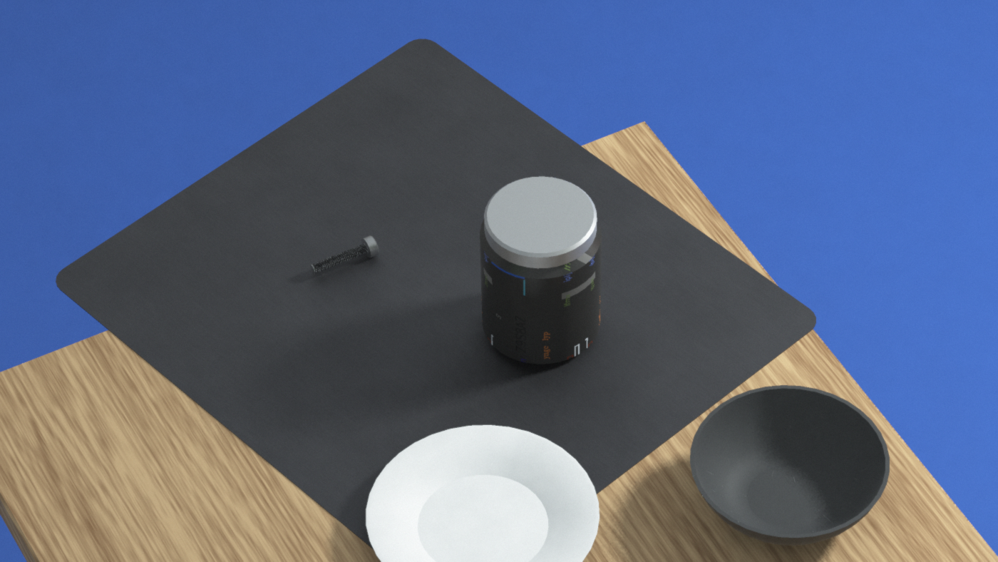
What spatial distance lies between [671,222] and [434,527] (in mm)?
339

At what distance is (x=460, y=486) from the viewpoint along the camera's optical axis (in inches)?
95.42

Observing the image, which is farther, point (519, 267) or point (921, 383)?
point (921, 383)

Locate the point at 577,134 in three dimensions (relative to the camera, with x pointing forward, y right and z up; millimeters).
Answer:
(3532, 79, 148)

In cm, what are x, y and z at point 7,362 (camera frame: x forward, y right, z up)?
(333.2, -46.8, -7.8)

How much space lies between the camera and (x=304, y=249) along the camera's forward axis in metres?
2.587

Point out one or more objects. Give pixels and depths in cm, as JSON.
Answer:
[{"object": "bowl", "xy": [789, 463], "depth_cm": 243.3}]

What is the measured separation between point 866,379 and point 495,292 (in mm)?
911

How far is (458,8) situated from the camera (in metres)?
3.662

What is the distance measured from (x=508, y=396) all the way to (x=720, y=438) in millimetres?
162

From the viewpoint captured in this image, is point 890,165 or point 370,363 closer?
point 370,363

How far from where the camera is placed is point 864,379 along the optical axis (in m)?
3.300

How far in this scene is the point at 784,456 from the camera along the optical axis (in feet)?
7.997

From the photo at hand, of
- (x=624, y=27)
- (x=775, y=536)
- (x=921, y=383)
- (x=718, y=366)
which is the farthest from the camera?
(x=624, y=27)

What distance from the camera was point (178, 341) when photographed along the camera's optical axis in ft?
8.285

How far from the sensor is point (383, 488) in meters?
2.408

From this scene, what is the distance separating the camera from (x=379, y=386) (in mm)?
2493

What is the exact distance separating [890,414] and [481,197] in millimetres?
775
